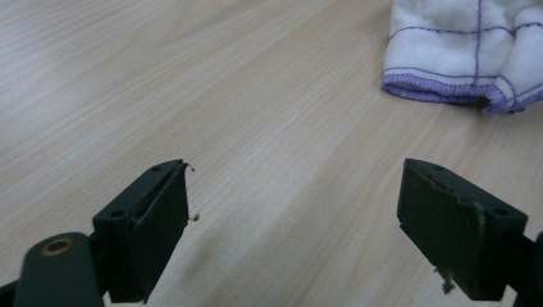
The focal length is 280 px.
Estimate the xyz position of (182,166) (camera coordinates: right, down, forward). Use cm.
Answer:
(-2.8, 0.4, 8.8)

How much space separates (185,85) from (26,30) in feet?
0.378

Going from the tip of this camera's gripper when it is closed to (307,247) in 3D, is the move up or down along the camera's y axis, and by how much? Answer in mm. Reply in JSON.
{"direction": "down", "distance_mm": 34}

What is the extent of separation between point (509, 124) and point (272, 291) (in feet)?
0.575

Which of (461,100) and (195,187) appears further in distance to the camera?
(461,100)

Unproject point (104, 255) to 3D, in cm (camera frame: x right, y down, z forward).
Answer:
(-3.7, 2.3, 6.2)

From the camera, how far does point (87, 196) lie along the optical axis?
12.2cm

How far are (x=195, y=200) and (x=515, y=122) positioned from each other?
198 millimetres

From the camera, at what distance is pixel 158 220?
0.240 ft

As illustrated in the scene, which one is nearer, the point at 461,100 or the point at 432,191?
the point at 432,191

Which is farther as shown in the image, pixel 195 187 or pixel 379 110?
pixel 379 110

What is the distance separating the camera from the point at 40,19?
0.613ft

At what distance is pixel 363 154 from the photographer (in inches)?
5.87

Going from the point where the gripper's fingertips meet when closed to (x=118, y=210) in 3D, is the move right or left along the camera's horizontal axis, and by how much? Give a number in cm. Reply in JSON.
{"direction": "left", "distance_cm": 4.5}

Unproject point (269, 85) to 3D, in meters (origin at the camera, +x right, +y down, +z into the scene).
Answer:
(0.000, -0.042, 0.173)

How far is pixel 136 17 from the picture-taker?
199 mm

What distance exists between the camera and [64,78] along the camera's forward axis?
16.0 cm

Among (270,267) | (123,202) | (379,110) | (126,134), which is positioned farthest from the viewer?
(379,110)

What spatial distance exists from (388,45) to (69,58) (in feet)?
0.693

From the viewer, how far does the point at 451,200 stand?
0.072 meters

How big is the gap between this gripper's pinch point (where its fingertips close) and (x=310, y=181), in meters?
0.028

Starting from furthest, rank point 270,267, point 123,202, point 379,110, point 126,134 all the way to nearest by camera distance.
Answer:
point 379,110 → point 126,134 → point 270,267 → point 123,202

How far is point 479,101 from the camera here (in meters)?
0.180

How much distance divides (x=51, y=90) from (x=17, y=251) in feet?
0.296

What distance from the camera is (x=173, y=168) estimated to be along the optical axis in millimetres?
85

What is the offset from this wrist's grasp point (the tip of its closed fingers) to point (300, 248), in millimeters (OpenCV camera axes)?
(2, 34, 6)

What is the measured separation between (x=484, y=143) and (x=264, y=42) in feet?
0.500
